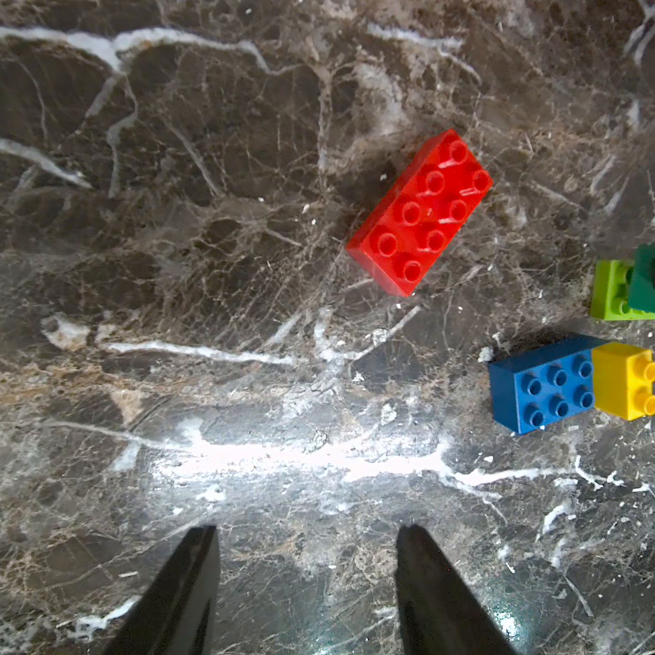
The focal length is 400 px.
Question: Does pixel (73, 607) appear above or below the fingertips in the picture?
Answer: Pixel (73, 607) appears below the fingertips in the picture.

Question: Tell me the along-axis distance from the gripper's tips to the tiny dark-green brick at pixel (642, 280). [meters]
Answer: The gripper's remaining advance to be level with the tiny dark-green brick at pixel (642, 280) is 0.128 m.

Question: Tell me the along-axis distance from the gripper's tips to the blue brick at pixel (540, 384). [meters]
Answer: The gripper's remaining advance to be level with the blue brick at pixel (540, 384) is 0.102 m.

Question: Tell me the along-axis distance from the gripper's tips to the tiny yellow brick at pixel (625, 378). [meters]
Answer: The gripper's remaining advance to be level with the tiny yellow brick at pixel (625, 378) is 0.098 m.

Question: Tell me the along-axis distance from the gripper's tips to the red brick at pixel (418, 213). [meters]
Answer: The gripper's remaining advance to be level with the red brick at pixel (418, 213) is 0.106 m.

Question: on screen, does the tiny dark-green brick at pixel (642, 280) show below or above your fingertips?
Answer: In the picture, the tiny dark-green brick at pixel (642, 280) is above the fingertips.

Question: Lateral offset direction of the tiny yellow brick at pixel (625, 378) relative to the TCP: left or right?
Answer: The tiny yellow brick at pixel (625, 378) lies to the gripper's right.

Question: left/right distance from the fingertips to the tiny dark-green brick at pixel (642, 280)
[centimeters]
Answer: The TCP must translate sideways to align with the tiny dark-green brick at pixel (642, 280), by 17.4 cm right.

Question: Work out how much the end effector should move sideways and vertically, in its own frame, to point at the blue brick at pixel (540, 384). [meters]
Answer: The alignment correction needed for the blue brick at pixel (540, 384) in the gripper's frame is 0.118 m right and 0.028 m down.

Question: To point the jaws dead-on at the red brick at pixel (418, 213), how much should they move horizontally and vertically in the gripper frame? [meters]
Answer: The alignment correction needed for the red brick at pixel (418, 213) in the gripper's frame is 0.047 m right and 0.051 m up.

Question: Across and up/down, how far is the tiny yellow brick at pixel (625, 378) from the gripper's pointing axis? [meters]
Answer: The in-plane displacement from the gripper axis to the tiny yellow brick at pixel (625, 378) amounts to 0.156 m right and 0.022 m down.

